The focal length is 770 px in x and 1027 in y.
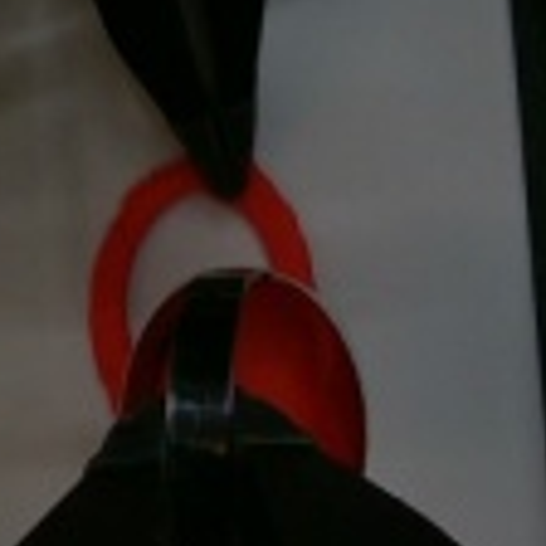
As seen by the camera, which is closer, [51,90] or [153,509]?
[153,509]

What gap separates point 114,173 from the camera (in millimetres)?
264

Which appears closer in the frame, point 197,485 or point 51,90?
point 197,485

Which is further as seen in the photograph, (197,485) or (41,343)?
(41,343)

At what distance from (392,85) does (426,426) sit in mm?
85

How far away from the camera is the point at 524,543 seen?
0.835ft

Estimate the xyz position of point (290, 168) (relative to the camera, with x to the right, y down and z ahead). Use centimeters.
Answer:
(0.5, -2.6, 26.4)

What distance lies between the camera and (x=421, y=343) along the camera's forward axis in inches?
10.22

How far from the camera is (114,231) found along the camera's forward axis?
0.260 meters

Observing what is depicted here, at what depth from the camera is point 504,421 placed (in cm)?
25.7

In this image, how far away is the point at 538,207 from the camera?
0.263m

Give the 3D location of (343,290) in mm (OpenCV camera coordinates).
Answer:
(23, 5, 261)

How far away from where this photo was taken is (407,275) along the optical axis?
0.261 meters

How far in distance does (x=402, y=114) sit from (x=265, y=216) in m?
0.051

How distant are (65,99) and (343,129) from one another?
9.7 cm

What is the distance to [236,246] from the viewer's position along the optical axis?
0.261 meters

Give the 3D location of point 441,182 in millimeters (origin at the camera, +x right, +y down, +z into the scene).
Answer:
(54, -22, 264)

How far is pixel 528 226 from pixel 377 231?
0.156 feet

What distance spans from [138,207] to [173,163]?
1.6 cm

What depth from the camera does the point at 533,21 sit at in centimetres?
26.7
